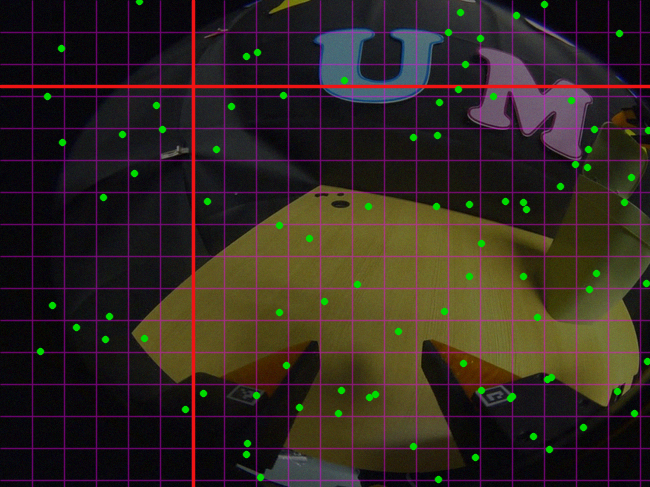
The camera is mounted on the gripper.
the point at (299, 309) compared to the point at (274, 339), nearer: The point at (274, 339)
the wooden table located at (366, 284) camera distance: 35.1 centimeters
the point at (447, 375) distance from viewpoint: 8.4 centimeters
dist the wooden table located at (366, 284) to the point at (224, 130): 71.2 centimeters
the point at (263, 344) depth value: 25.3 centimeters
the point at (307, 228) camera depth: 51.6 centimeters
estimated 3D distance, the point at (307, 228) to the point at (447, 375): 46.2 centimeters
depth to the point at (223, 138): 60.6 centimeters
